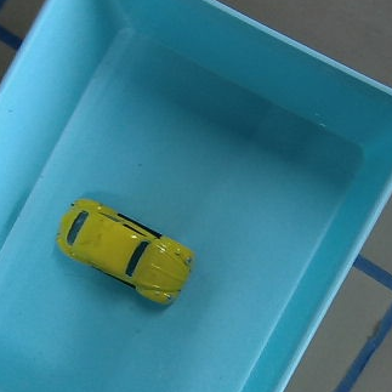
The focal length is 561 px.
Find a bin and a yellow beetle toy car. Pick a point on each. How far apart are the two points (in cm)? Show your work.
Bin: at (307, 261), depth ≈ 43.4 cm
Yellow beetle toy car: at (125, 252), depth ≈ 41.1 cm
Difference across the image ≈ 13.8 cm
Depth difference = 43.4 - 41.1 = 2.3 cm
Total distance = √(difference across the image² + depth difference²) = √(13.8² + 2.3²) = 14.0 cm
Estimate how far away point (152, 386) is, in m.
0.441
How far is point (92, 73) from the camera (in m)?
0.438
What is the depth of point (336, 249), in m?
0.414
